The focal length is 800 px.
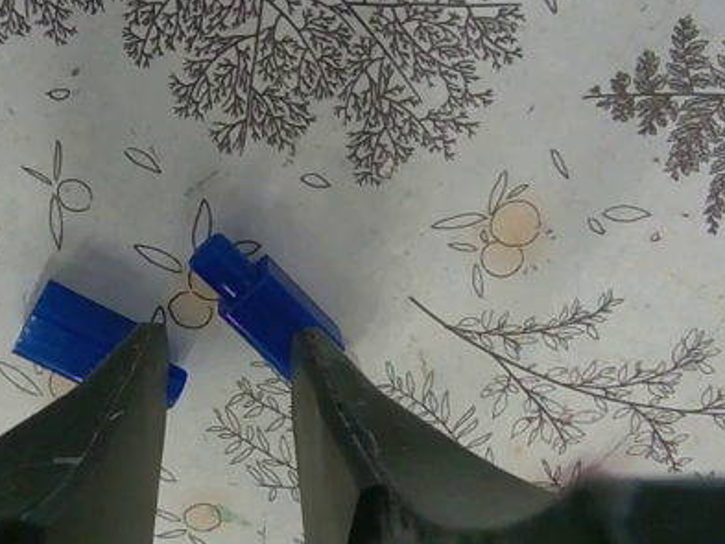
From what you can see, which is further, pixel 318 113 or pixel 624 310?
pixel 624 310

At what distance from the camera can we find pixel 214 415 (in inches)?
6.67

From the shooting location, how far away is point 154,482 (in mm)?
129

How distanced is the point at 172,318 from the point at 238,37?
57mm

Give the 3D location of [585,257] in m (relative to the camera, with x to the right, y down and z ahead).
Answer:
(0.044, -0.003, 0.169)

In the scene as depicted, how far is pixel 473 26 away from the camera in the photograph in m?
0.147

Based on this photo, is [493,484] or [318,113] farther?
[318,113]

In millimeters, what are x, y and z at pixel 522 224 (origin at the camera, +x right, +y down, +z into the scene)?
(31, -10, 164)

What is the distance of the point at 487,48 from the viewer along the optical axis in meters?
0.149

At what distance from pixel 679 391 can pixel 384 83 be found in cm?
9.6

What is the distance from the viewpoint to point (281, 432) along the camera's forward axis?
0.174m

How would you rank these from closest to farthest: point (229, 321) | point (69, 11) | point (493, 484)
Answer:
1. point (493, 484)
2. point (69, 11)
3. point (229, 321)

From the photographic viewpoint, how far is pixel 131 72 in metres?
0.139

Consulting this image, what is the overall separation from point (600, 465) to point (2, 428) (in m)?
0.132

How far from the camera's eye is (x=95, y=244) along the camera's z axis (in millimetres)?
150

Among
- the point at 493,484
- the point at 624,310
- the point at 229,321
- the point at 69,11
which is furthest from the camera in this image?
the point at 624,310

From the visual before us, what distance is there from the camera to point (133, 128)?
0.143m

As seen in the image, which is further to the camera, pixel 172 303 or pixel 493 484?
pixel 172 303

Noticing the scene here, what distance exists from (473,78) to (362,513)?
0.321 ft

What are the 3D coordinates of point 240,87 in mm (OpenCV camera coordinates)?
(-22, -34, 144)

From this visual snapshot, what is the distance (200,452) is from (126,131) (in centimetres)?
7.2

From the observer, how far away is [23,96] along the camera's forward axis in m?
0.137
